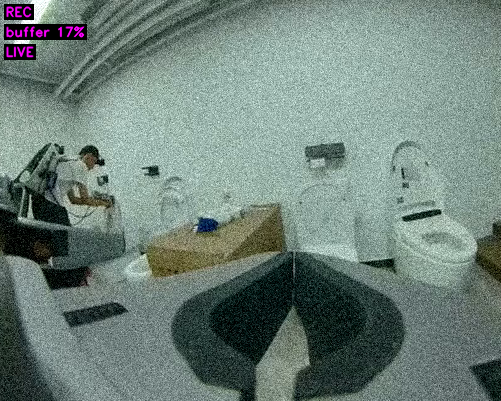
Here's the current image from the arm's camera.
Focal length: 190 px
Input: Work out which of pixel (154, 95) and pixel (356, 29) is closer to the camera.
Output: Pixel (356, 29).
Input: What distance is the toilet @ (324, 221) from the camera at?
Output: 110.3 cm.
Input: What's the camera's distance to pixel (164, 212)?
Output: 163.0 cm.
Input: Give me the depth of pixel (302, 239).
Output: 118.1 cm.
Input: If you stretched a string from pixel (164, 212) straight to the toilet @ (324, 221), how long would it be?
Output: 129.4 cm.
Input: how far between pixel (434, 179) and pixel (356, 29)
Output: 132.6 cm.
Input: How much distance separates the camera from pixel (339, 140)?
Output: 120.6 cm.
